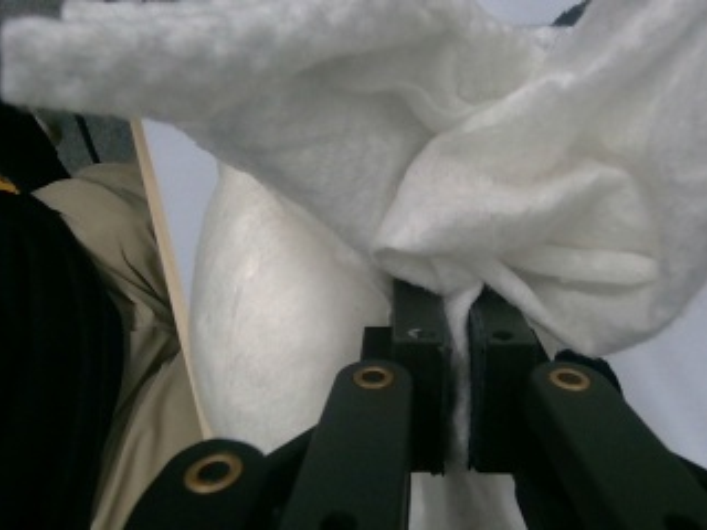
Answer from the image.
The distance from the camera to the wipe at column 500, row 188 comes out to 84 millimeters.
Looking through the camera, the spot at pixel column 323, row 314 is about 105 millimeters away.
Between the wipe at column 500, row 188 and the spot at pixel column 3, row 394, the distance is 360 millimeters.
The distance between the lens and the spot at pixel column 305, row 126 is 83 millimeters.
